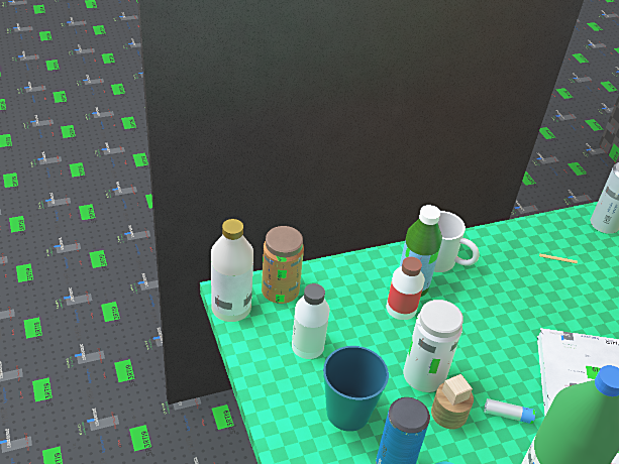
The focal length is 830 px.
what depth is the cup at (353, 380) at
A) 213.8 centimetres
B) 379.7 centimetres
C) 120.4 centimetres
C)
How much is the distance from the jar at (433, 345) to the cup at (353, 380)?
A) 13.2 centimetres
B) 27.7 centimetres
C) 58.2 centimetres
A)
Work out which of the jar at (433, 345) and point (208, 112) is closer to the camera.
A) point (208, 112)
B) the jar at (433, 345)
B)
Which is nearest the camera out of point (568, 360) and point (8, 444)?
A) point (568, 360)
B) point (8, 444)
A)
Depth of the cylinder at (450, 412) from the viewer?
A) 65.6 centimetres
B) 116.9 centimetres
B)
